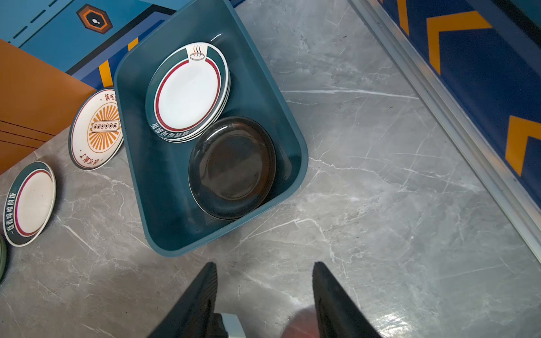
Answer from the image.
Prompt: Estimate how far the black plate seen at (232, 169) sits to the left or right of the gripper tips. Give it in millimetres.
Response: Left 49 millimetres.

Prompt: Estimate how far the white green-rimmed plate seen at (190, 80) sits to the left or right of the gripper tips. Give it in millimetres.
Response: Left 136 millimetres.

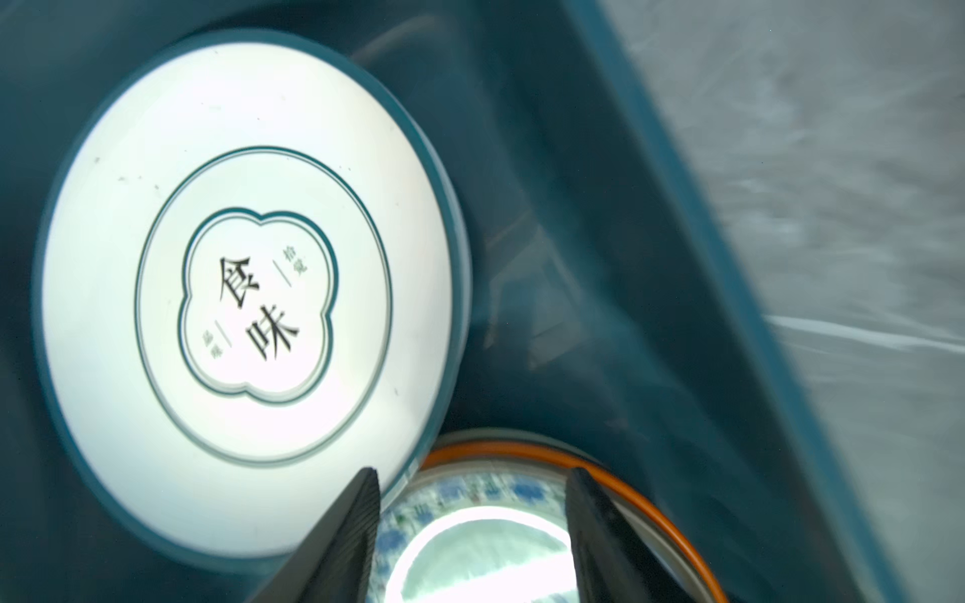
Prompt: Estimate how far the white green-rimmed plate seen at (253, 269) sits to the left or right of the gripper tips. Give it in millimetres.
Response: Left 85 millimetres.

